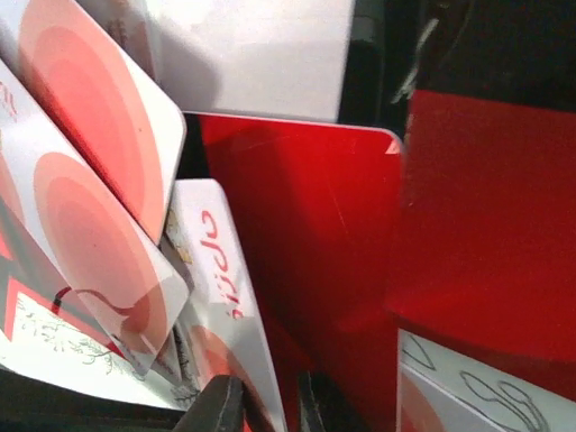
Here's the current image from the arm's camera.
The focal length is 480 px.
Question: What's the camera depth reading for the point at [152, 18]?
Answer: 80 mm

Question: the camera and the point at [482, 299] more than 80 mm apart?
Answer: No

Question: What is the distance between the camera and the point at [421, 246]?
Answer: 67 mm

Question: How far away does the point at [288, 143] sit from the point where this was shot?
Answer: 74 mm

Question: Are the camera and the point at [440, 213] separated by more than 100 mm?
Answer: No

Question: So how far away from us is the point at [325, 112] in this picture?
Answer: 68 mm

